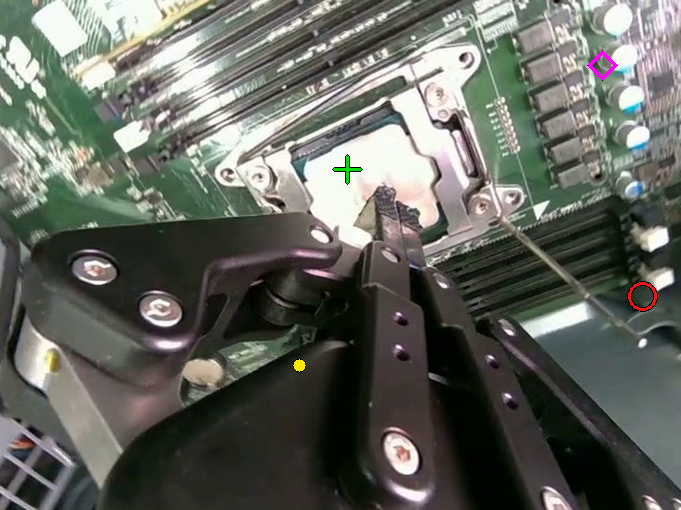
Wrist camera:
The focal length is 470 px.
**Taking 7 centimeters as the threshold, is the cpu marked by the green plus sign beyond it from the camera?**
yes

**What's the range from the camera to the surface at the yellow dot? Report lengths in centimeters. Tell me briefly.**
Depth: 7.9 centimeters.

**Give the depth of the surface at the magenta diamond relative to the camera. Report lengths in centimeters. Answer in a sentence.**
The surface at the magenta diamond sits about 15.2 centimeters away.

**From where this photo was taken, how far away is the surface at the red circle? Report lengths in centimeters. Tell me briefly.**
About 19.4 centimeters from the camera.

